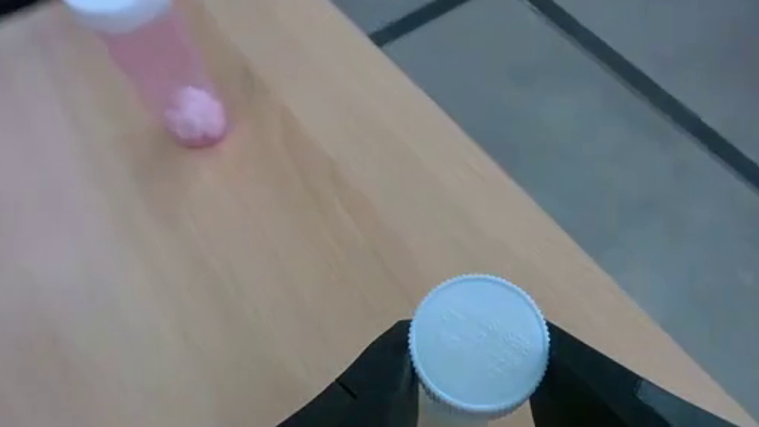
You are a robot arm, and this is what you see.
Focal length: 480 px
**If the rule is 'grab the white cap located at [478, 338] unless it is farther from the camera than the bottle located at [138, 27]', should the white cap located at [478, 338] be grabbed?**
Yes

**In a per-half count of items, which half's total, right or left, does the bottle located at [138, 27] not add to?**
Right

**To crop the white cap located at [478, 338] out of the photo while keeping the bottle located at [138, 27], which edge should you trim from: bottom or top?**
Bottom

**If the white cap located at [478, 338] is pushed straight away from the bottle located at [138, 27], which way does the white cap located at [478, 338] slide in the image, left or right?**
Right

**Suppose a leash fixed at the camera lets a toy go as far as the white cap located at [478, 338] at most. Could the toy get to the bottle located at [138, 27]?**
No

